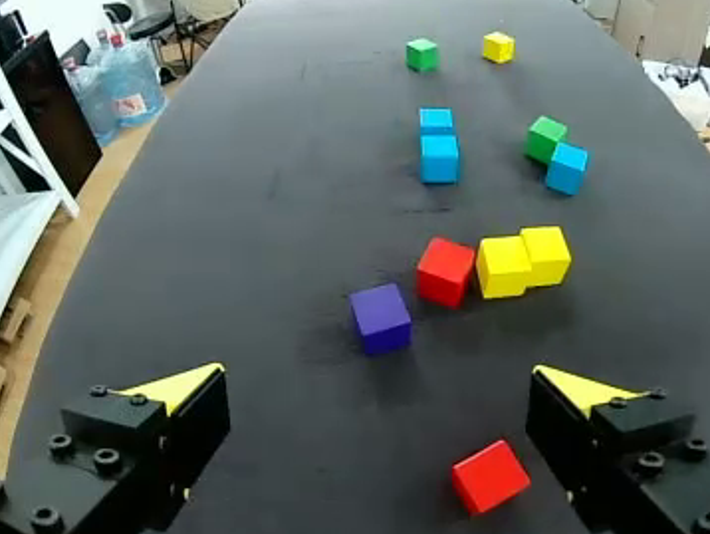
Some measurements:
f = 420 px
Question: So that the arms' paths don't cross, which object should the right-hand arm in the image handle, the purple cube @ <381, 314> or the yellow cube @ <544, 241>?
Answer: the yellow cube

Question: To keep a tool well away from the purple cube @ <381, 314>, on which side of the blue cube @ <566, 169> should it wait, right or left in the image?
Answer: right

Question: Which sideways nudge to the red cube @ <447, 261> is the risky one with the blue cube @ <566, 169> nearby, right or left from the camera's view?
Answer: right

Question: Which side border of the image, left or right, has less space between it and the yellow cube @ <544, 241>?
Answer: right

